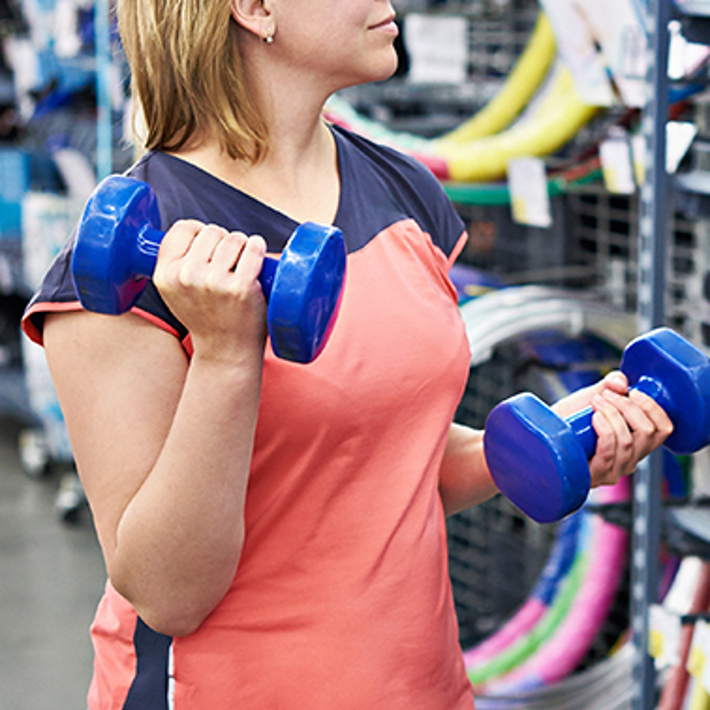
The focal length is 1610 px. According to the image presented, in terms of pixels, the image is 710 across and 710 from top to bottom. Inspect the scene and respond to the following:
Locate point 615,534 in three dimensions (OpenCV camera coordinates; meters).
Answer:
(0.54, 0.37, 3.36)

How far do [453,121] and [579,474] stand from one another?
9.26ft

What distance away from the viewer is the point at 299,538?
4.68 feet

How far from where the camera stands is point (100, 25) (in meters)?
5.10

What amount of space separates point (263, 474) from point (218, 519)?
0.35 feet

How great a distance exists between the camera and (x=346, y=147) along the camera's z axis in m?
1.61

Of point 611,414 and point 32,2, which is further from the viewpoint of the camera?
point 32,2

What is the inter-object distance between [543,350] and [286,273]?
2.13 m

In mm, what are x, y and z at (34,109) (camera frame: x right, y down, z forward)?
(-1188, -909, 5960)

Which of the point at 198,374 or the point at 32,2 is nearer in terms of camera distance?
the point at 198,374

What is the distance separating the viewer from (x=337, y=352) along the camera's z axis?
1.41 meters

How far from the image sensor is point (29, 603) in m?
4.77

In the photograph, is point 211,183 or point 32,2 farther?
point 32,2

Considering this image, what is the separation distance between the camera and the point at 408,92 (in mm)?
4048

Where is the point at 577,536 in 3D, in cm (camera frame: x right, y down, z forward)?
(47, 38, 341)

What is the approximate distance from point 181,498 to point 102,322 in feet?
0.54

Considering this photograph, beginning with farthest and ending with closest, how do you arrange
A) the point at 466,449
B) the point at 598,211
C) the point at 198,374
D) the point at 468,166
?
the point at 598,211
the point at 468,166
the point at 466,449
the point at 198,374

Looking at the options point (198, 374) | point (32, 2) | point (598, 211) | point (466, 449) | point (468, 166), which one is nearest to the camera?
point (198, 374)

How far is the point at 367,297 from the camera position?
4.77 ft

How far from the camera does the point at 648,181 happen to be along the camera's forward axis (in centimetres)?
253

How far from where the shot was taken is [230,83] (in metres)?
1.43

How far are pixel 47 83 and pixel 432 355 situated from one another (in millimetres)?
4685

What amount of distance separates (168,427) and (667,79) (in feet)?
4.65
